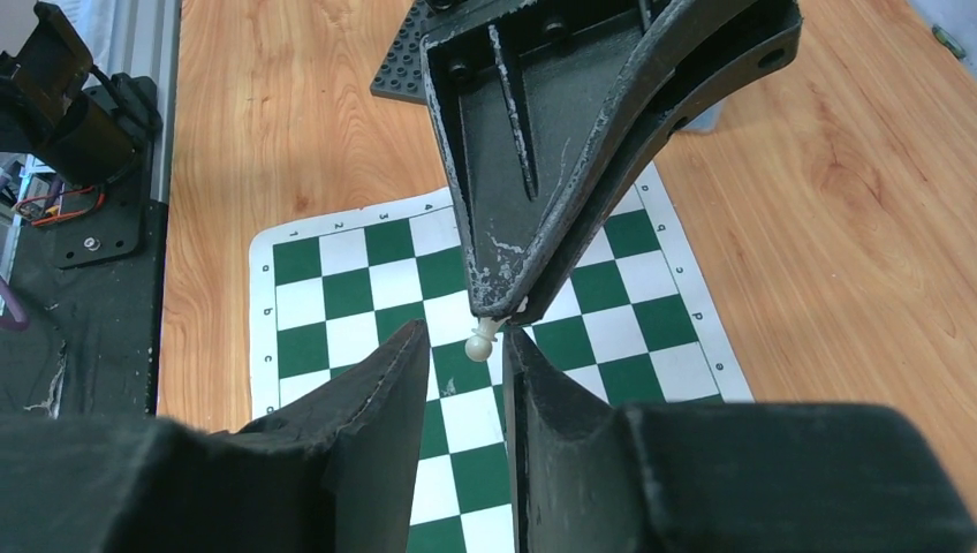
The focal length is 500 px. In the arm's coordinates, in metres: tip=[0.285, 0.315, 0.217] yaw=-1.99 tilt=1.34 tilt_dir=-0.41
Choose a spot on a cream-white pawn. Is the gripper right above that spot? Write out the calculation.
Cream-white pawn: at (479, 342)
Going straight down, the gripper lands at: (485, 434)
Error right in the picture ≈ 0.006 m
Error up in the picture ≈ -0.003 m
Picture right, in the arm's axes = (cos(yaw), sin(yaw)) = (cos(-1.99), sin(-1.99)) = (-0.407, -0.913)
Picture up, in the arm's axes = (-sin(yaw), cos(yaw)) = (0.913, -0.407)
Move = error right × picture right + error up × picture up = 0.006 × (-0.407, -0.913) + (-0.003) × (0.913, -0.407) = (-0.005, -0.004) m
Target = tip + move = (0.285, 0.315) + (-0.005, -0.004) = (0.280, 0.311) m
Distance to move = √((-0.005)² + (-0.004)²) = 0.006 m
Lined up (within 0.02 m)? 0.006 < 0.02, so yes
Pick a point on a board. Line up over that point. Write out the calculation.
Board: at (357, 271)
Going straight down, the gripper lands at: (485, 434)
Error right in the picture ≈ -0.099 m
Error up in the picture ≈ 0.121 m
Picture right, in the arm's axes = (cos(yaw), sin(yaw)) = (cos(-1.99), sin(-1.99)) = (-0.407, -0.913)
Picture up, in the arm's axes = (-sin(yaw), cos(yaw)) = (0.913, -0.407)
Move = error right × picture right + error up × picture up = -0.099 × (-0.407, -0.913) + 0.121 × (0.913, -0.407) = (0.151, 0.041) m
Target = tip + move = (0.285, 0.315) + (0.151, 0.041) = (0.436, 0.356) m
Distance to move = √(0.151² + 0.041²) = 0.156 m
Lined up already (within 0.02 m)? 0.156 ≥ 0.02, so no
